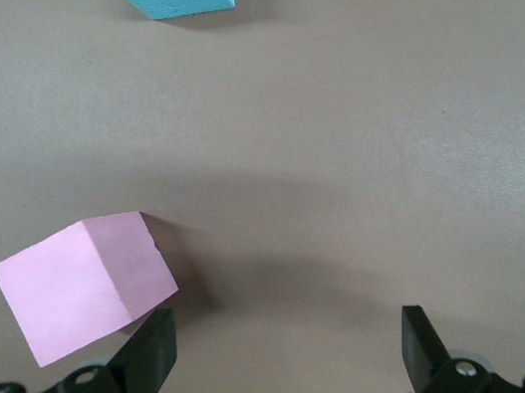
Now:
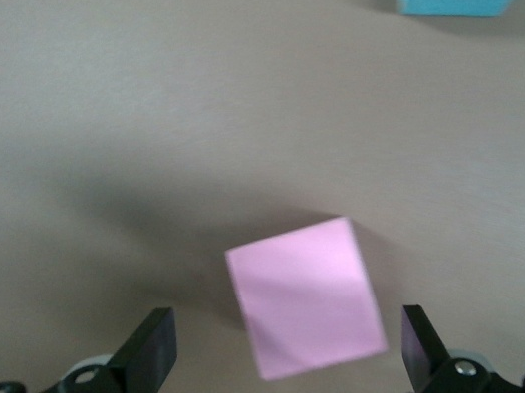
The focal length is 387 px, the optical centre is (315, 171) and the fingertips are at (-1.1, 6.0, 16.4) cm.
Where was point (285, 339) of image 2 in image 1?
[52, 329]
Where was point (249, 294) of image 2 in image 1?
[15, 298]
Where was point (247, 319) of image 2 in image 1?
[17, 320]
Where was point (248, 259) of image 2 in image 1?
[9, 270]
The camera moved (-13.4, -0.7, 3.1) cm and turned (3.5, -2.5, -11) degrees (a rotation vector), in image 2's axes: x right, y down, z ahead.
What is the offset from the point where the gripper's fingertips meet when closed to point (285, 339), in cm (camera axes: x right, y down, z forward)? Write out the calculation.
Match in image 1: (52, 329)
Lens distortion: small
With the camera's turn undone = (52, 329) rotated by (-3.5, 2.5, 11) degrees = (43, 300)
Parallax in x = 43 - 285 = -242 px
Pixels from centre = 43 - 315 = -272 px
Depth = (focal length * move right - pixels from centre * move ahead) / parallax = (387 * (-13.4) - (-272) * 3.1) / (-242) = (-5185.8 - (-843.2)) / (-242) = -4342.6 / (-242) = 17.9 cm
Right of the camera = (x - centre x) * depth / focal length = (285 - 315) * 17.9 / 387 = -1.4 cm
Down from the camera = (y - centre y) * depth / focal length = (339 - 171) * 17.9 / 387 = 7.8 cm
From the fingertips = (right, down, depth) - fingertips = (-1.4, 7.8, 17.9) - (-1.1, 6.0, 16.4) = (-0.3, 1.8, 1.5) cm
Between the fingers? no
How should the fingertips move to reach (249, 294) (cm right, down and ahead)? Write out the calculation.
Match in image 1: (15, 298)
Lens distortion: small
With the camera's turn undone = (15, 298) rotated by (-3.5, 2.5, 11) degrees = (16, 262)
Parallax in x = 16 - 249 = -233 px
Pixels from centre = 16 - 315 = -299 px
Depth = (focal length * move right - pixels from centre * move ahead) / parallax = (387 * (-13.4) - (-299) * 3.1) / (-233) = (-5185.8 - (-926.9)) / (-233) = -4258.9 / (-233) = 18.3 cm
Right of the camera = (x - centre x) * depth / focal length = (249 - 315) * 18.3 / 387 = -3.1 cm
Down from the camera = (y - centre y) * depth / focal length = (294 - 171) * 18.3 / 387 = 5.8 cm
From the fingertips = (right, down, depth) - fingertips = (-3.1, 5.8, 18.3) - (-1.1, 6.0, 16.4) = (-2.0, -0.2, 1.9) cm
Between the fingers? no
